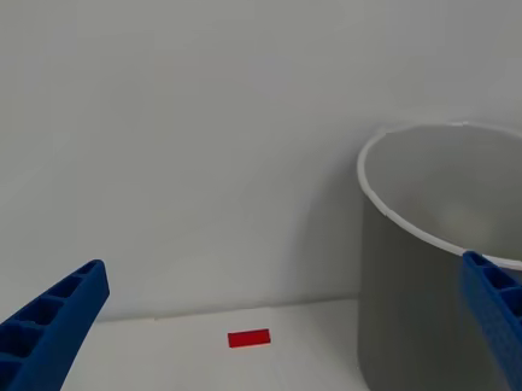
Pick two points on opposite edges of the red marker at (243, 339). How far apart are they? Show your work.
True span ≈ 4.7 cm
Endpoints: (227, 341), (270, 336)
Span in pixels = √((270 - 227)² + (341 - 336)²) = 43 px
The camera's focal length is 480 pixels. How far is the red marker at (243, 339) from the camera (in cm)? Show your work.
Depth = focal length · true span / span in pixels = 480 · 4.7 / 43 = 52.5 cm
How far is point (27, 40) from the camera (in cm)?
37.9
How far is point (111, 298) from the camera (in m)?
0.509
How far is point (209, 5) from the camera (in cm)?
39.6
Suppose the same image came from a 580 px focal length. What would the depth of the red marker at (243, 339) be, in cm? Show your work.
Depth = focal length · true span / span in pixels = 580 · 4.7 / 43 = 63.4 cm
